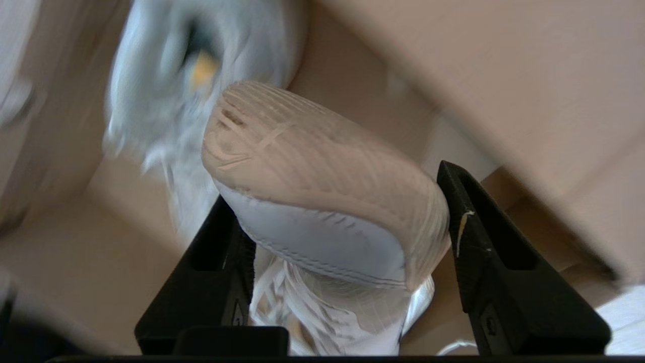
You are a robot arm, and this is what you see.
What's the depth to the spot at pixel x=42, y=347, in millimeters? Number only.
382
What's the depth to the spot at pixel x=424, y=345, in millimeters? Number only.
232
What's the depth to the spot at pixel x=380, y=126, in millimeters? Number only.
279
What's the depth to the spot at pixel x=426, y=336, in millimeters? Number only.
235
